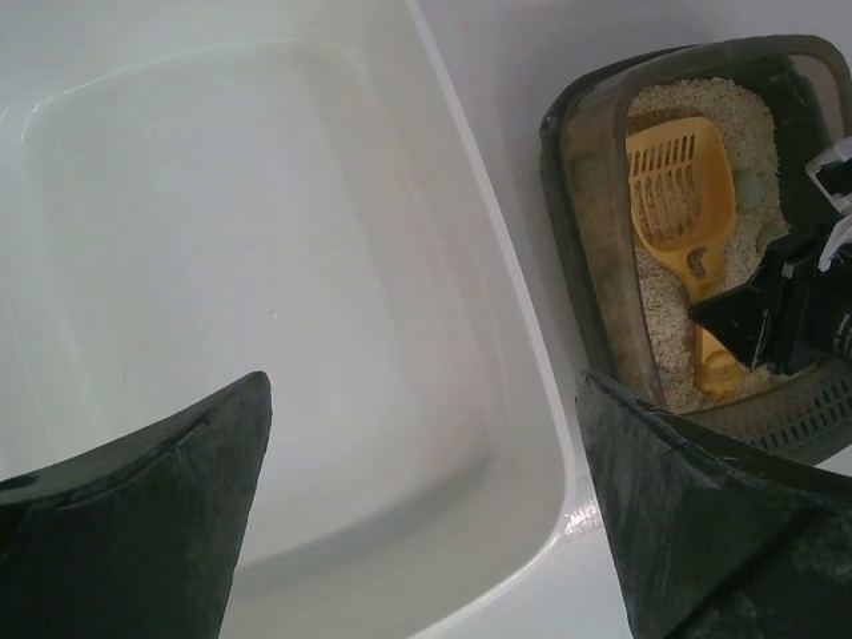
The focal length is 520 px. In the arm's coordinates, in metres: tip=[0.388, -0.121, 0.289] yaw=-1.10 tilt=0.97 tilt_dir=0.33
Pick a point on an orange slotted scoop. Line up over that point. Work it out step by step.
Orange slotted scoop: pixel (682, 183)
Spot straight below the gripper: (360, 369)
Offset right in the picture ≈ 0.284 m
Offset up in the picture ≈ 0.162 m
Picture right, in the arm's axes = (cos(yaw), sin(yaw)) = (cos(-1.10), sin(-1.10)) = (0.454, -0.891)
Picture up, in the arm's axes = (-sin(yaw), cos(yaw)) = (0.891, 0.454)
Move = offset right × picture right + offset up × picture up = 0.284 × (0.454, -0.891) + 0.162 × (0.891, 0.454) = (0.273, -0.179) m
Target = tip + move = (0.388, -0.121) + (0.273, -0.179) = (0.661, -0.300) m
Distance to move = √(0.273² + (-0.179)²) = 0.326 m
Already lined up (within 0.02 m)? 0.326 ≥ 0.02, so no
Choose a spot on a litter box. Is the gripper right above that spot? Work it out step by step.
Litter box: pixel (800, 420)
Spot straight below the gripper: (360, 369)
Offset right in the picture ≈ 0.348 m
Offset up in the picture ≈ -0.046 m
Picture right, in the arm's axes = (cos(yaw), sin(yaw)) = (cos(-1.10), sin(-1.10)) = (0.454, -0.891)
Picture up, in the arm's axes = (-sin(yaw), cos(yaw)) = (0.891, 0.454)
Move = offset right × picture right + offset up × picture up = 0.348 × (0.454, -0.891) + (-0.046) × (0.891, 0.454) = (0.117, -0.331) m
Target = tip + move = (0.388, -0.121) + (0.117, -0.331) = (0.505, -0.452) m
Distance to move = √(0.117² + (-0.331)²) = 0.351 m
Lined up (within 0.02 m)? 0.351 ≥ 0.02, so no
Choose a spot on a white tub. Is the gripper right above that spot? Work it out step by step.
White tub: pixel (244, 185)
Spot straight below the gripper: (360, 369)
Offset right in the picture ≈ -0.090 m
Offset up in the picture ≈ 0.142 m
Picture right, in the arm's axes = (cos(yaw), sin(yaw)) = (cos(-1.10), sin(-1.10)) = (0.454, -0.891)
Picture up, in the arm's axes = (-sin(yaw), cos(yaw)) = (0.891, 0.454)
Move = offset right × picture right + offset up × picture up = -0.090 × (0.454, -0.891) + 0.142 × (0.891, 0.454) = (0.086, 0.145) m
Target = tip + move = (0.388, -0.121) + (0.086, 0.145) = (0.474, 0.024) m
Distance to move = √(0.086² + 0.145²) = 0.169 m
Lined up (within 0.02 m)? 0.169 ≥ 0.02, so no
